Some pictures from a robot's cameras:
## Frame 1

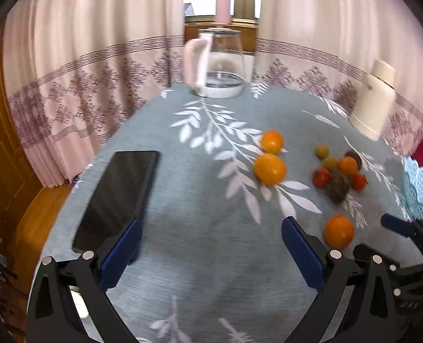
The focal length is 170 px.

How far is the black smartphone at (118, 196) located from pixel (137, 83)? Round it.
0.58 m.
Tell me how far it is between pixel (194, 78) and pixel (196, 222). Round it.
0.34 m.
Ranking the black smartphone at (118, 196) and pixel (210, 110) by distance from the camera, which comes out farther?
Pixel (210, 110).
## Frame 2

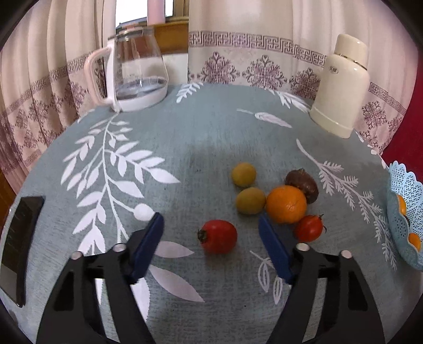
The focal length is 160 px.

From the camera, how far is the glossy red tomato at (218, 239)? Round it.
0.11 m.
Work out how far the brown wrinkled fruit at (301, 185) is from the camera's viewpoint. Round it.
0.14 m.
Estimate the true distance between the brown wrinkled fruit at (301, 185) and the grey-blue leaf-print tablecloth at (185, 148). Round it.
0.15 m.
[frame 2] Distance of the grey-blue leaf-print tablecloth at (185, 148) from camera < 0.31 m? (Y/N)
Y.
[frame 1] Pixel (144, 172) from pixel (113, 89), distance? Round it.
0.59 m.
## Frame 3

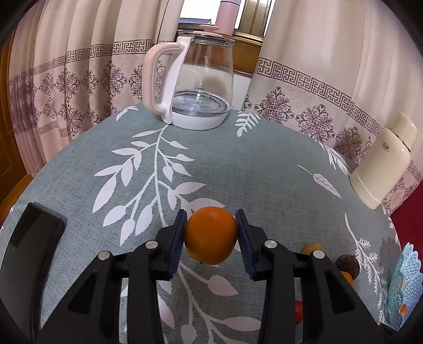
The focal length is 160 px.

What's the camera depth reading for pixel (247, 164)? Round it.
0.25 m.
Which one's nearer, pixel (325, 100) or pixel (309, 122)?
Pixel (325, 100).
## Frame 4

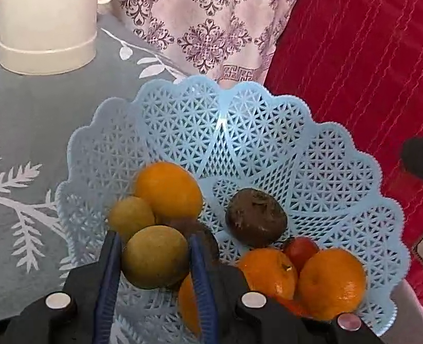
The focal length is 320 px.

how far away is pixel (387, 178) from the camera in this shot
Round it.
0.84 m.
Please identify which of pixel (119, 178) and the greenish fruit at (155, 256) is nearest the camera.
The greenish fruit at (155, 256).
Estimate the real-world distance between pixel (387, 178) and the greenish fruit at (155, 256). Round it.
0.91 m.
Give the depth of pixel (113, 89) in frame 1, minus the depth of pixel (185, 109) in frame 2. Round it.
0.27 m.
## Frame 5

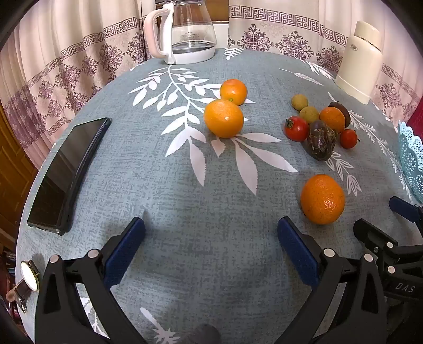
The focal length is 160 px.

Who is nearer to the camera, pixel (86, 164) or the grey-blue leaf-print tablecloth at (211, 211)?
The grey-blue leaf-print tablecloth at (211, 211).
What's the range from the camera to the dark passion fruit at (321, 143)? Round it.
0.13 m.
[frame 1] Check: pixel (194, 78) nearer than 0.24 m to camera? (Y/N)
N.
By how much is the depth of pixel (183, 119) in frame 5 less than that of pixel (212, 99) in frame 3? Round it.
0.11 m.
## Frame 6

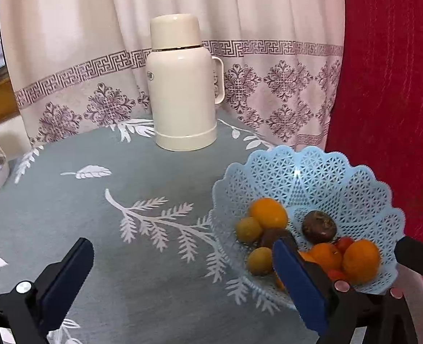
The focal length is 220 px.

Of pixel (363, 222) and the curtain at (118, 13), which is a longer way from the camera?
The curtain at (118, 13).
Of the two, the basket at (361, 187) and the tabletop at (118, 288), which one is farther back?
The basket.
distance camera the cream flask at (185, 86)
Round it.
0.35 m.
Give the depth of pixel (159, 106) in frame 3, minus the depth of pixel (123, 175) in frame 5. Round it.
0.13 m.
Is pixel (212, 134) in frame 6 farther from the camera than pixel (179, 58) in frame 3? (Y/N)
Y.
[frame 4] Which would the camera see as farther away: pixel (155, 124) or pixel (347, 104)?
Pixel (347, 104).
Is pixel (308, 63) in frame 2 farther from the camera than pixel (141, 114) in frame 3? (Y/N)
Y.
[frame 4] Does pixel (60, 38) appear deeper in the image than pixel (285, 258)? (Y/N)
Y.
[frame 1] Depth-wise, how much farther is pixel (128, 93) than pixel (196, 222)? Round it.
0.45 m.
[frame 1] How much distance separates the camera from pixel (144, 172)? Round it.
0.21 m.
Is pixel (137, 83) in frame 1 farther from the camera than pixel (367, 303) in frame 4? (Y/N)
Y.
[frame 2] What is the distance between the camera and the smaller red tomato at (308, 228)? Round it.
0.12 m.
